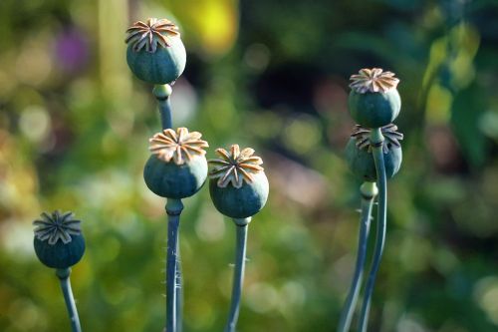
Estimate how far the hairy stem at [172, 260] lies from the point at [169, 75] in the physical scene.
~4.3 inches.
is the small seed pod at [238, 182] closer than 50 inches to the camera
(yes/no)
Yes.
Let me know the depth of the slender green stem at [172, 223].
~29.1 inches.
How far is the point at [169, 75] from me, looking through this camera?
~30.0 inches.
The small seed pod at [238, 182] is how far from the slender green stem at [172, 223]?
~1.8 inches.
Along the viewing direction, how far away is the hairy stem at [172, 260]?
~29.2 inches.
